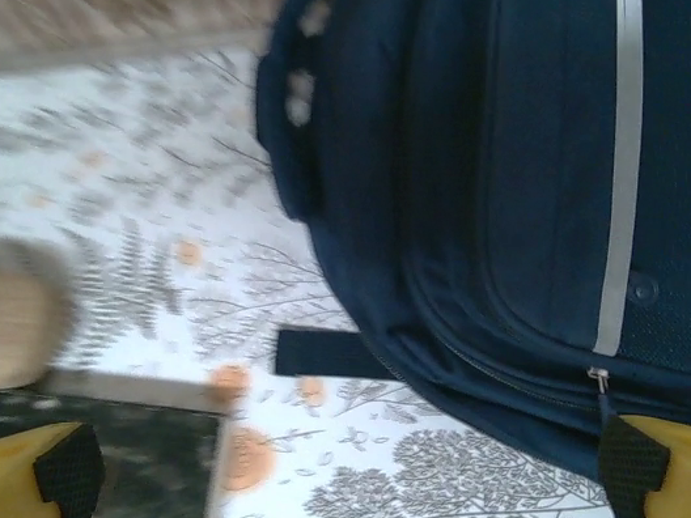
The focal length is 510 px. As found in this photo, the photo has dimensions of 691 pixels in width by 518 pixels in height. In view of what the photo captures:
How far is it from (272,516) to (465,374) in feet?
0.394

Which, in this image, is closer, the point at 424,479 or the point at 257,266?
the point at 424,479

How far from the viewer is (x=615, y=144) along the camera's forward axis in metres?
0.210

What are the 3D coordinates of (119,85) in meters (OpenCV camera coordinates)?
(-0.155, -0.119, 0.346)

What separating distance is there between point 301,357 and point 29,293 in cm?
14.8

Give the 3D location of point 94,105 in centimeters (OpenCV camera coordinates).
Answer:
(-17.0, -10.4, 34.1)

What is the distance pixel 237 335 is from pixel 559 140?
0.190m

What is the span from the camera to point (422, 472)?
0.844ft

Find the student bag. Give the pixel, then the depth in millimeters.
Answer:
(509, 172), 213 millimeters

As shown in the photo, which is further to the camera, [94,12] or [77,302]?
[94,12]

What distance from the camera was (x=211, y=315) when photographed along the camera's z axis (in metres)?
0.289

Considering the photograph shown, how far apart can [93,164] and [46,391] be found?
143mm

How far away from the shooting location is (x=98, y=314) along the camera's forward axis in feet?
0.963

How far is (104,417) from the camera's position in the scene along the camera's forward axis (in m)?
0.257

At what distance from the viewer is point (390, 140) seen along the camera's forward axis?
0.723 ft

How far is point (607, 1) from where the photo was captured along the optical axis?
224 millimetres

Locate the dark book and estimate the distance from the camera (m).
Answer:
(118, 487), 0.246 m

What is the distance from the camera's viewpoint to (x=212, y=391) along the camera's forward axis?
276 mm

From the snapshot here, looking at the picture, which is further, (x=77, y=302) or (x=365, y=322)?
(x=77, y=302)
